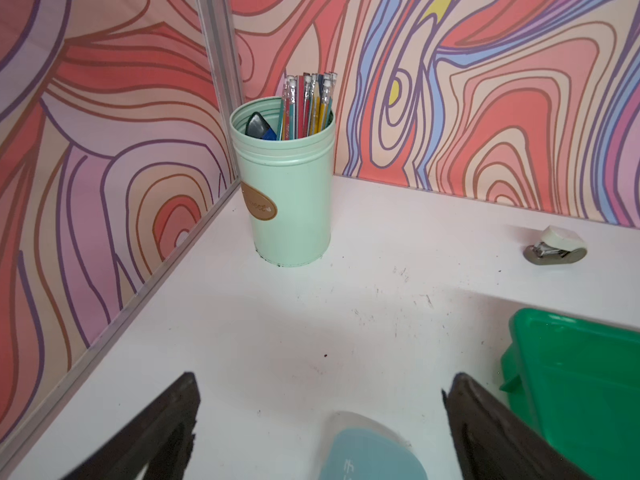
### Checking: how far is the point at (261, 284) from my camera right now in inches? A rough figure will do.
13 inches

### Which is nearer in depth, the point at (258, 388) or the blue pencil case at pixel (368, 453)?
the blue pencil case at pixel (368, 453)

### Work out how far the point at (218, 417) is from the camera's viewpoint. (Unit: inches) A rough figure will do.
9 inches

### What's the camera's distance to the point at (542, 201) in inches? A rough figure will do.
18 inches

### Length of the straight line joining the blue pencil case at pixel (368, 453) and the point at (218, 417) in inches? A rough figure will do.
5 inches

